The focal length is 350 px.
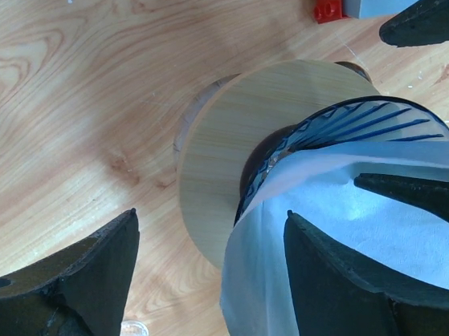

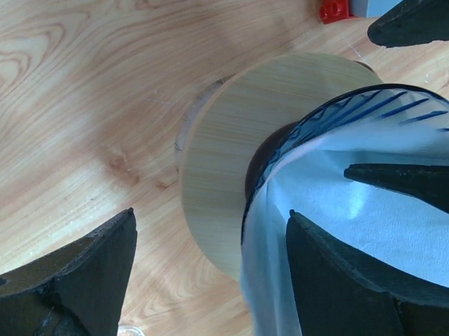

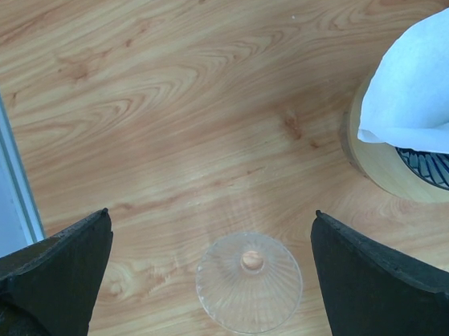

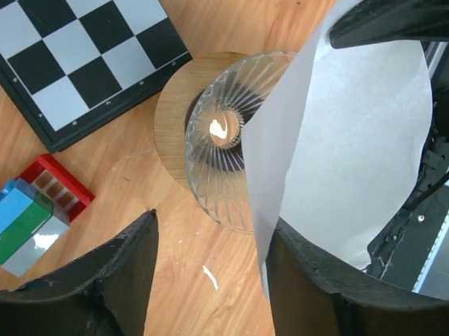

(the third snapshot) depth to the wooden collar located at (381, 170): 26.8 cm
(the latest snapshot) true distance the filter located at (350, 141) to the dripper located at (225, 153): 9.0 cm
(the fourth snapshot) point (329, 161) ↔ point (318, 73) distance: 4.0 cm
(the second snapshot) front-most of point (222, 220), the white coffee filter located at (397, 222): the white coffee filter located at (397, 222)
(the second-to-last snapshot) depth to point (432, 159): 22.7 cm
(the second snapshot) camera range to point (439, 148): 12.2 cm
